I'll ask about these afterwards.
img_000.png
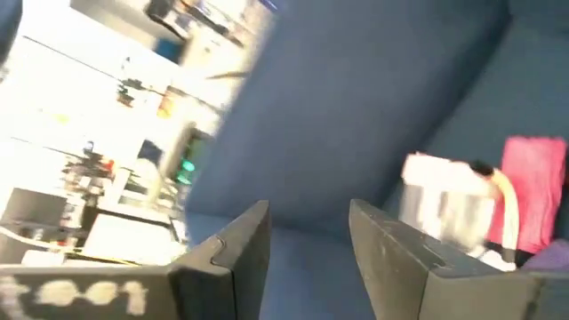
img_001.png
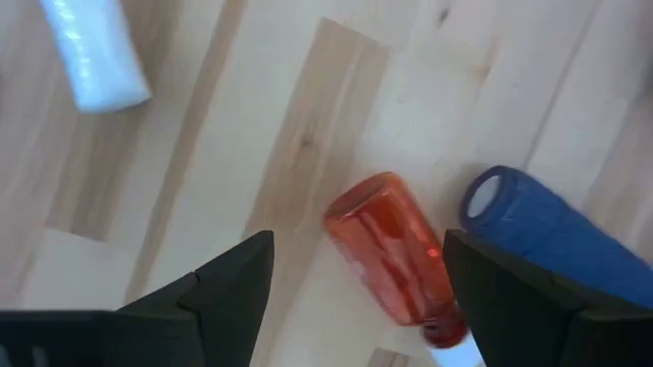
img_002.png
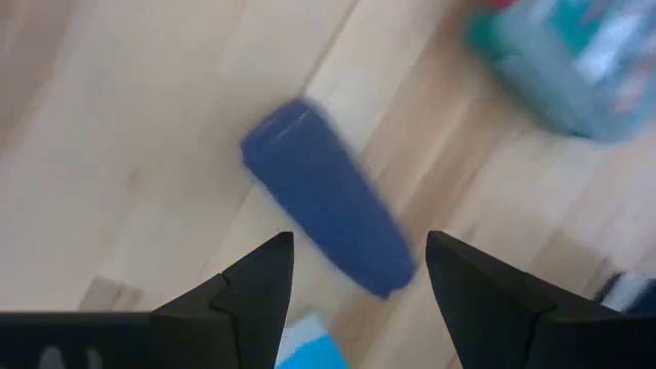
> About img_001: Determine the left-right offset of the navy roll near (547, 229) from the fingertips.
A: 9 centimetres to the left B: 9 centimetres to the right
B
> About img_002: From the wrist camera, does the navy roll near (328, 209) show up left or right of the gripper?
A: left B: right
A
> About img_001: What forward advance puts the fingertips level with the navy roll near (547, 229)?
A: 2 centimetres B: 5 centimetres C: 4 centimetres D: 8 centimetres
C
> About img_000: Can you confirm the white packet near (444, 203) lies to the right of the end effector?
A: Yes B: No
A
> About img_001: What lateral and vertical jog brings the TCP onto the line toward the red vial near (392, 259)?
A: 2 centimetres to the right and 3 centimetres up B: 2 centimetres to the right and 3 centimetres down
B
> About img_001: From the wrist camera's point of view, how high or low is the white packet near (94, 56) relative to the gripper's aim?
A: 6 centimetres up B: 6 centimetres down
A
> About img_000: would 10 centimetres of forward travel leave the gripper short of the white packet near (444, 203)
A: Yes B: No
A
